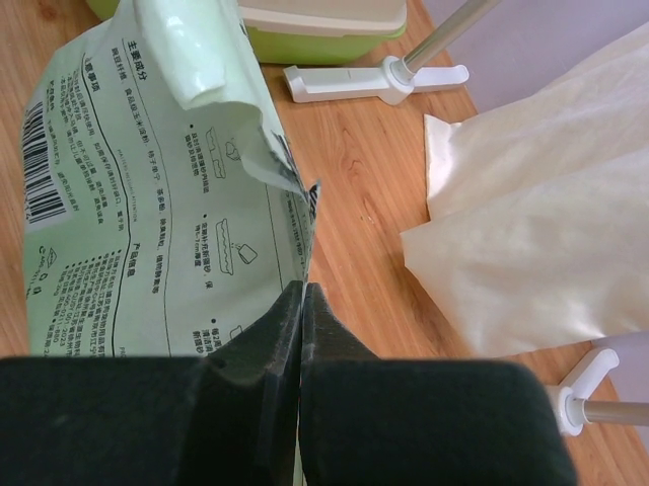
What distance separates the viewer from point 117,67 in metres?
0.182

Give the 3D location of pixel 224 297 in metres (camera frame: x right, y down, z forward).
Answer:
(-0.040, 0.023, 0.162)

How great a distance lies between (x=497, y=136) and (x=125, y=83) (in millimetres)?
432

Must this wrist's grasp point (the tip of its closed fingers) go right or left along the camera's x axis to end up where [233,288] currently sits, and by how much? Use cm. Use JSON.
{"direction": "left", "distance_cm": 3.0}

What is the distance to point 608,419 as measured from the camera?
0.441 metres

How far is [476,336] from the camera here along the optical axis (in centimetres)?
35.8

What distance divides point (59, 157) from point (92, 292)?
0.241 ft

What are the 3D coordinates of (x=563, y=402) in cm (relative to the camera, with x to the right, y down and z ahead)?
(29.2, 19.6, 47.1)

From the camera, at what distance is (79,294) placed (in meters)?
0.183

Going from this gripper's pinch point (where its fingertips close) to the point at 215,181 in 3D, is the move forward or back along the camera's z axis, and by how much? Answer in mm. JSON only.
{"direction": "forward", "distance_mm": 26}

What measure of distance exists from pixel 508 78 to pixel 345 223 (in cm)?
42.1

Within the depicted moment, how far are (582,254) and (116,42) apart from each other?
0.314 meters

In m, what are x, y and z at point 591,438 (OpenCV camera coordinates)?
(0.368, 0.271, 0.532)

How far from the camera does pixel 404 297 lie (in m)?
0.417

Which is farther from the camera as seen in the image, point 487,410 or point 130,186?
point 130,186

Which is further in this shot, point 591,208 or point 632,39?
point 632,39

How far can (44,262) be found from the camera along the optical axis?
0.204 metres

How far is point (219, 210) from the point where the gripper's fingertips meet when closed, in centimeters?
5.5

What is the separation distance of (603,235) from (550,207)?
0.038m

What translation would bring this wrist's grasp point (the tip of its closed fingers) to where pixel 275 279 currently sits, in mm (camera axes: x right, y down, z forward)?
(-12, -4, 11)

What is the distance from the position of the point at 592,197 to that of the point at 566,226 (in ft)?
0.081

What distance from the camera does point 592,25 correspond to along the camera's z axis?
0.524 m

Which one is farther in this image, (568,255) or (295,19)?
(295,19)

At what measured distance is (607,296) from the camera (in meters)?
0.285

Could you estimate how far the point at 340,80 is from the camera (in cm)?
44.4

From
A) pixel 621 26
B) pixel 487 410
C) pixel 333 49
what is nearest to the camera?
pixel 487 410

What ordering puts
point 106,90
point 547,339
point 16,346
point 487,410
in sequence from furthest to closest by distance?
point 547,339 > point 16,346 > point 106,90 > point 487,410
